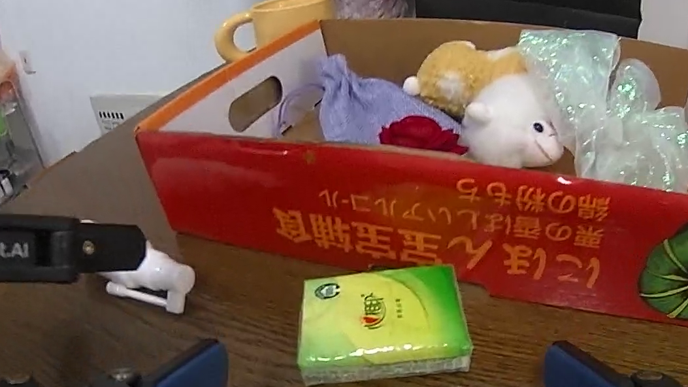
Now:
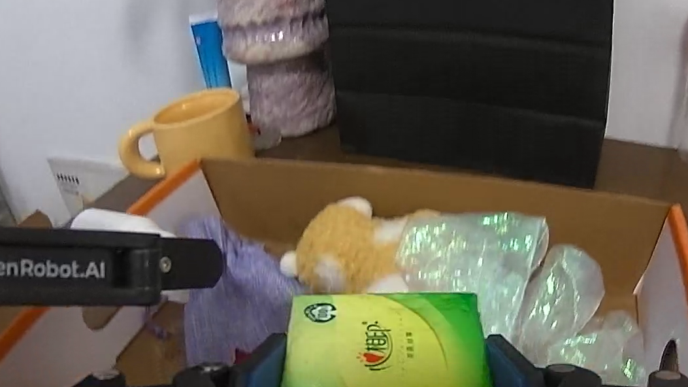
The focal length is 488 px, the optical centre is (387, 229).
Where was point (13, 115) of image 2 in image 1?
[55, 58]
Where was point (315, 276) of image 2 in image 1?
[437, 89]
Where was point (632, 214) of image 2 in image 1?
[672, 58]
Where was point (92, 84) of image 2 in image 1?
[150, 17]
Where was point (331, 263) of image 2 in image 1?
[452, 76]
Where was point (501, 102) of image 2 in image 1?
[558, 2]
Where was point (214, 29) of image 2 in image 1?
out of view
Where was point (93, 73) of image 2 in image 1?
[152, 6]
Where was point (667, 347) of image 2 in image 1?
out of view
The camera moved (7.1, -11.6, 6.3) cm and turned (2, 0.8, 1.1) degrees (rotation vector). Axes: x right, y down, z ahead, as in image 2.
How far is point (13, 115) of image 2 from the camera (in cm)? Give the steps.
Match in image 1: (55, 58)
Lens distortion: too large to triangulate
Depth ≈ 105.3 cm
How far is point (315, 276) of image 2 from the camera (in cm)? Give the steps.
Match in image 1: (437, 89)
Lens distortion: small
Corrected for the turn = (437, 89) rotated by (-2, -0.8, -1.1) degrees = (427, 107)
Disparity in y = 107 − 276 = -169 px
Pixels from centre = 107 − 229 = -122 px
Depth = (focal length × move down − pixels from centre × move ahead) ÷ disparity = (488 × (-11.6) − (-122) × 6.3) ÷ (-169) = (-5660.8 − (-768.6)) ÷ (-169) = -4892.2 ÷ (-169) = 28.9 cm
